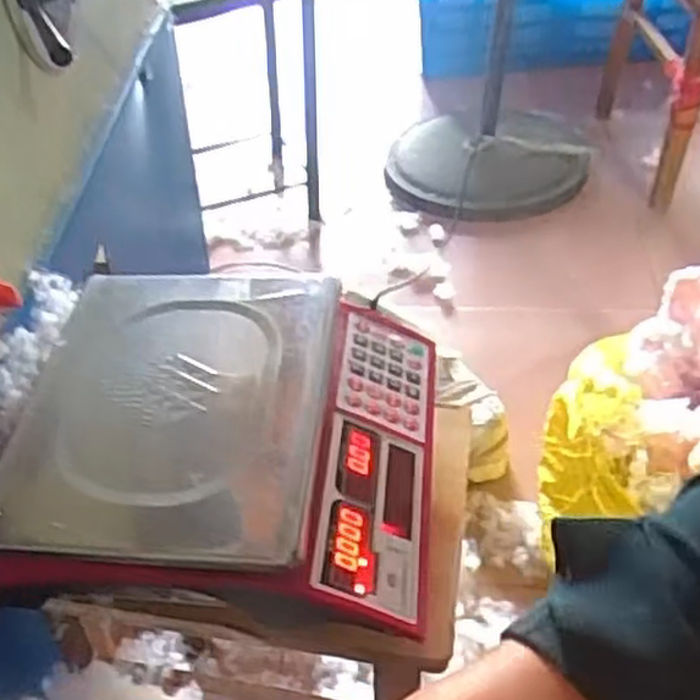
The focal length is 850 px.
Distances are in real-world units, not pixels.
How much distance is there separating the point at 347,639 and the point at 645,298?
4.227 ft

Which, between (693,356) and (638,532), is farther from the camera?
(693,356)

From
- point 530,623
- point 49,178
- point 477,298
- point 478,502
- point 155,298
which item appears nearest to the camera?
point 530,623

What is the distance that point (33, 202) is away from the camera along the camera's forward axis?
76.3 centimetres

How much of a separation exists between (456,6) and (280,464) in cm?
176.3

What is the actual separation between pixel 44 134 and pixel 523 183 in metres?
1.210

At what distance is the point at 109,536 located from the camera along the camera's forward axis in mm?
541

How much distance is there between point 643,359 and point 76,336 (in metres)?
0.855

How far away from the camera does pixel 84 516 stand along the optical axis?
545 mm

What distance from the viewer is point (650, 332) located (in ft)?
4.174

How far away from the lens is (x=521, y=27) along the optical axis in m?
2.079

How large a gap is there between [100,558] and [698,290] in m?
1.029

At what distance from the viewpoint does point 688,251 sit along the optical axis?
186.5cm

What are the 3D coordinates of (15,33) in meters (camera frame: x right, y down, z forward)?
(-0.288, -0.271, 0.726)

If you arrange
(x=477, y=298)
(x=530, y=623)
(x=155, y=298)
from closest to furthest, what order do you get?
1. (x=530, y=623)
2. (x=155, y=298)
3. (x=477, y=298)

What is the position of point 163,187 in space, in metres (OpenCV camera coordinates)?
(-0.343, -0.296, 1.554)

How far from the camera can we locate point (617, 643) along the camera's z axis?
280 millimetres

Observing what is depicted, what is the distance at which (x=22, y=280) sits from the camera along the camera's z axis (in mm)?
717

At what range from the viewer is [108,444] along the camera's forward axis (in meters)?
0.584

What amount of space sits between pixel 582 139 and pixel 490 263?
481 mm

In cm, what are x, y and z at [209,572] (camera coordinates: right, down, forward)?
(-9.0, 14.2, 52.9)

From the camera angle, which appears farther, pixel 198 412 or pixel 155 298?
pixel 155 298

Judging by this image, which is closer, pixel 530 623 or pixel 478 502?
pixel 530 623
